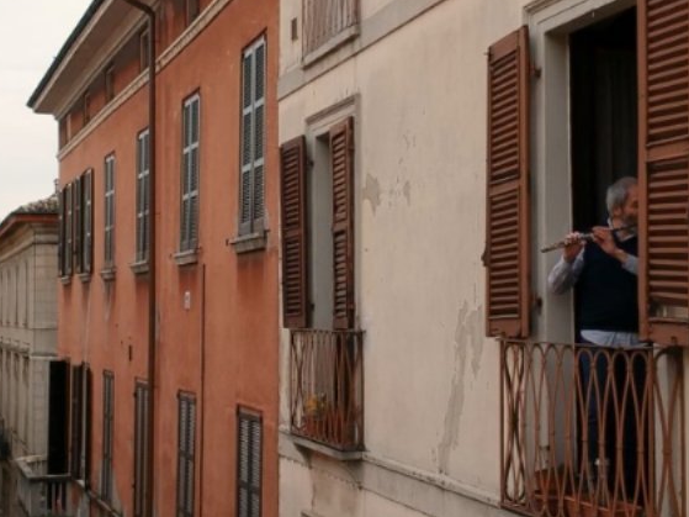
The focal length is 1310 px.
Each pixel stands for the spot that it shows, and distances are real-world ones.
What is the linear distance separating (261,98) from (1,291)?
29468 millimetres

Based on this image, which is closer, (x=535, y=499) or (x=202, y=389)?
(x=535, y=499)

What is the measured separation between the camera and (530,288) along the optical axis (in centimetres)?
567

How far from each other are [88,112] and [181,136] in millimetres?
7986

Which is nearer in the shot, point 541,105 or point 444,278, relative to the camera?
point 541,105

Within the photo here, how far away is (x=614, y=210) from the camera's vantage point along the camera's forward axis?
5204 mm

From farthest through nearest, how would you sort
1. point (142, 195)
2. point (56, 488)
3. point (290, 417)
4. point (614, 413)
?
point (56, 488) → point (142, 195) → point (290, 417) → point (614, 413)

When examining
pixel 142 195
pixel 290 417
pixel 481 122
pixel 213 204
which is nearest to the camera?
pixel 481 122

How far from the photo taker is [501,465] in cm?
586

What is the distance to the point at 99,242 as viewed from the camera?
19700mm

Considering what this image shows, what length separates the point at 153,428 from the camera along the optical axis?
15.1 m

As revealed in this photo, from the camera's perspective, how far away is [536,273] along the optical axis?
571cm

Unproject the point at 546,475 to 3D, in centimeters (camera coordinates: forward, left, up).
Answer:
(546, -84, -90)

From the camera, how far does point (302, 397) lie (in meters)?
8.80

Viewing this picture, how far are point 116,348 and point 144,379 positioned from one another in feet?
7.61

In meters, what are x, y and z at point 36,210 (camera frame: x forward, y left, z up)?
(30.60, 7.23, 1.13)

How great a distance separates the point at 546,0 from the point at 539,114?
1.57 ft

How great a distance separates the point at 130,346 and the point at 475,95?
11273mm

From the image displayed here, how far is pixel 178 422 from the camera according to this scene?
1389 cm

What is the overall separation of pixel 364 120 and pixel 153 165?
7.32 m

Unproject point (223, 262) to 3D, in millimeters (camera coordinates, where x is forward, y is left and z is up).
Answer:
(12016, 1108, -34)

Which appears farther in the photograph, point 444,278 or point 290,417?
point 290,417

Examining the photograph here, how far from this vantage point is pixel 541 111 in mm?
5652
